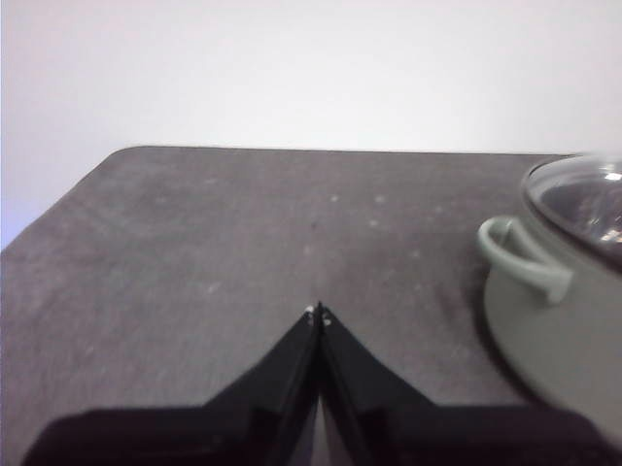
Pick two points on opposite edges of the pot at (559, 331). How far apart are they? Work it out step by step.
Actual size ≈ 19.0 cm
Opposite edges: (549, 163), (549, 403)
Size in the image = 403 - 163 = 240 px
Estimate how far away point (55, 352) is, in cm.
36.1
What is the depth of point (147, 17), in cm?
66.9
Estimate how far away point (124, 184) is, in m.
0.64
